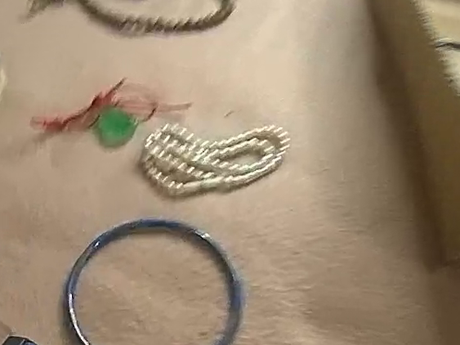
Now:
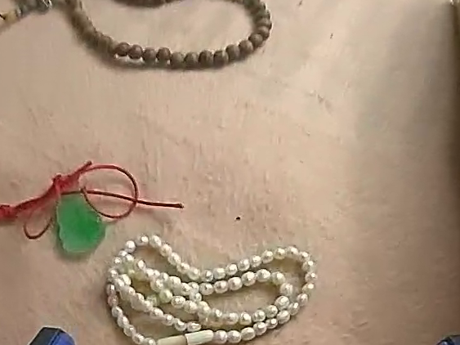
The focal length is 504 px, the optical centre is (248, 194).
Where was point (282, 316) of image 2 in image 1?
[268, 166]
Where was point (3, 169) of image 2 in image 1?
[50, 100]
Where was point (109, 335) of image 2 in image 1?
[146, 189]
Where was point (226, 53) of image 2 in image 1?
[204, 21]
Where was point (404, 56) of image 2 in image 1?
[333, 17]
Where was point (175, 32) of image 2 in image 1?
[164, 11]
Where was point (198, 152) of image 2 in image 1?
[195, 79]
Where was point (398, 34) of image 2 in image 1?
[327, 4]
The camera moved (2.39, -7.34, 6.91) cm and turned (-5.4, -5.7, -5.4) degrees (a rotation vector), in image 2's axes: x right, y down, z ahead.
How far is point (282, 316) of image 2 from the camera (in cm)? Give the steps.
In image 1: (268, 166)
Lens distortion: small
With the camera's turn undone = (268, 166) rotated by (5.4, 5.7, 5.4) degrees = (324, 122)
Disparity in y = 122 - 316 = -194 px
Pixels from centre = 122 - 194 = -72 px
Depth = (focal length * move down - pixels from centre * move ahead) / disparity = (504 * (-7.34) - (-72) * 6.91) / (-194) = (-3699.36 - (-497.52)) / (-194) = -3201.84 / (-194) = 16.5 cm
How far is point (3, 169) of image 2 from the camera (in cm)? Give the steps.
In image 1: (50, 100)
Lens distortion: too large to triangulate
Depth by eye: about 18.7 cm
